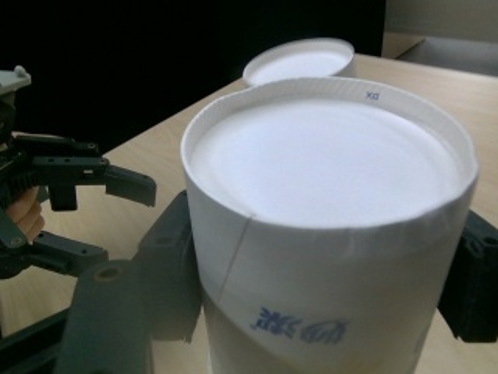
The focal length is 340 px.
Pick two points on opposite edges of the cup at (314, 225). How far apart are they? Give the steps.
Actual size ≈ 5.0 cm
Opposite edges: (193, 225), (462, 225)
Size in pixels = 462 - 193 = 269 px
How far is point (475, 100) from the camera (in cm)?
41.5
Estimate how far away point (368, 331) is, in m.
0.063
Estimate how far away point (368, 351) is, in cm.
6.6
